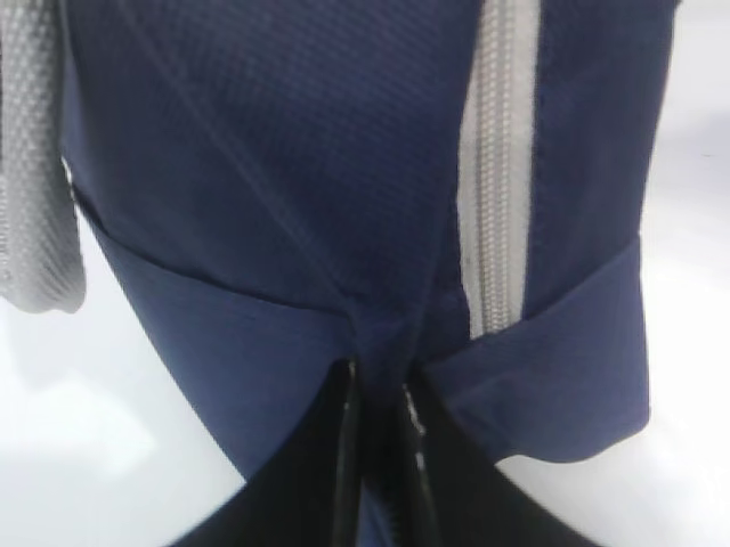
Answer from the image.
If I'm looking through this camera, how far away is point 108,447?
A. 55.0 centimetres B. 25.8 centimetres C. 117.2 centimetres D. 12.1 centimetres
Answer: B
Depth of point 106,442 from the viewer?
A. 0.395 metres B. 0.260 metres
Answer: B
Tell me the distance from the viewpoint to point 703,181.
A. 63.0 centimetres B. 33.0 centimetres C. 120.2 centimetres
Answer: B
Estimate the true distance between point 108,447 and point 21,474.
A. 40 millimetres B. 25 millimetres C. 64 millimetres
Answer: A
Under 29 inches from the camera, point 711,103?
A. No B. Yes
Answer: B
